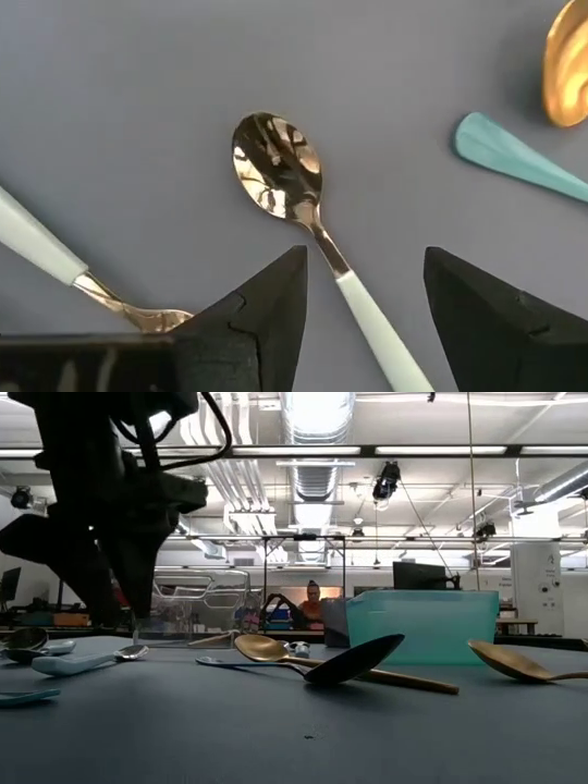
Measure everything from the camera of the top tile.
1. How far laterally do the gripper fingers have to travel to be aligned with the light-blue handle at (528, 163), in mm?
71 millimeters right
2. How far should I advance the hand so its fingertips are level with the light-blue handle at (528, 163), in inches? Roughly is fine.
about 2 inches
